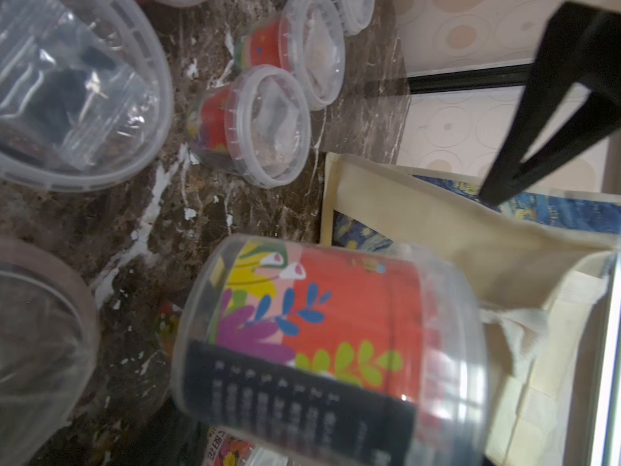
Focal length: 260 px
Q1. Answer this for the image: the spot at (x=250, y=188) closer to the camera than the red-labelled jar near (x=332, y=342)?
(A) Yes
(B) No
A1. (B)

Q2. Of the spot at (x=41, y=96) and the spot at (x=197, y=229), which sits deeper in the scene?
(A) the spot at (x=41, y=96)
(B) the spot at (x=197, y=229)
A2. (B)

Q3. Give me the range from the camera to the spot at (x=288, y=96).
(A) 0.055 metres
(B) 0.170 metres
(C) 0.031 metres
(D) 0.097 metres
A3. (B)

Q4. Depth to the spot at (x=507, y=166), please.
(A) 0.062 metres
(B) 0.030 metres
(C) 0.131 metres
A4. (C)

